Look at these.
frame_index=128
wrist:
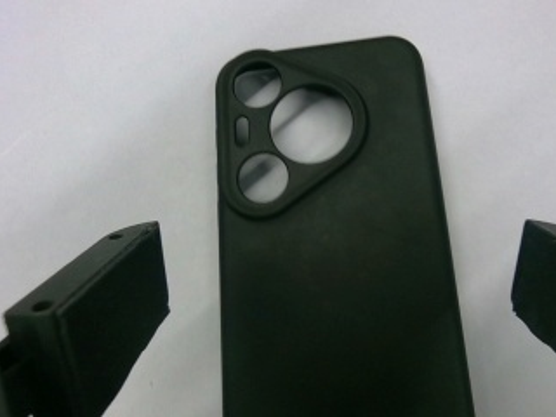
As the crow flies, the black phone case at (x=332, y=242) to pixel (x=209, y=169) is 58 mm.
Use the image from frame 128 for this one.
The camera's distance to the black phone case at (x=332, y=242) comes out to 128 mm.
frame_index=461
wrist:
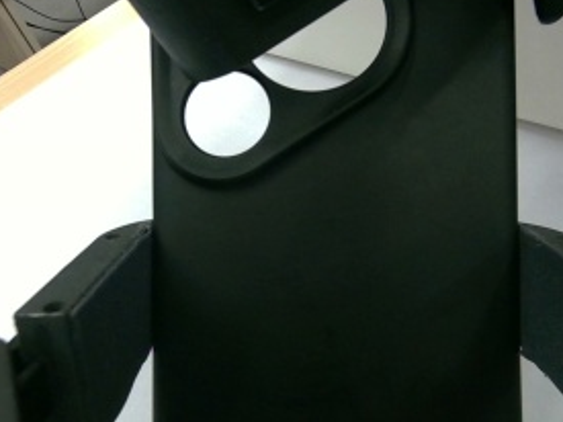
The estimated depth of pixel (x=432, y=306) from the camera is 86 mm.
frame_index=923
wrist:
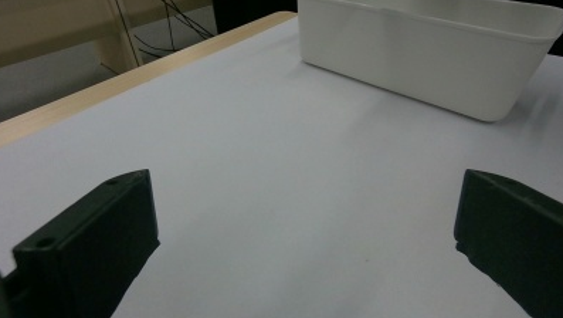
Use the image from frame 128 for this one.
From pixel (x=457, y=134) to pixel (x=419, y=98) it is 20 mm.
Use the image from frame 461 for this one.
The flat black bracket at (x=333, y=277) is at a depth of 86 mm.
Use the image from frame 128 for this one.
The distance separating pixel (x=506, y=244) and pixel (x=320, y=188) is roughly 67 mm.
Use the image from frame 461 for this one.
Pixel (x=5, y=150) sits 312 mm from the camera.
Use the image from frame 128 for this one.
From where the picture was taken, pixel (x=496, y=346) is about 117 mm away.
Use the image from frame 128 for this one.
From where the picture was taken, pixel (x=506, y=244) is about 123 mm away.
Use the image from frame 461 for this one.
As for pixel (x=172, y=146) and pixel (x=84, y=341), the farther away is pixel (x=172, y=146).
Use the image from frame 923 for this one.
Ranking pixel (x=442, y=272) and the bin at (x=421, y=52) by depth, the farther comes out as the bin at (x=421, y=52).
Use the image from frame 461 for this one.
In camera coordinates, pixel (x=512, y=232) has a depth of 86 mm.
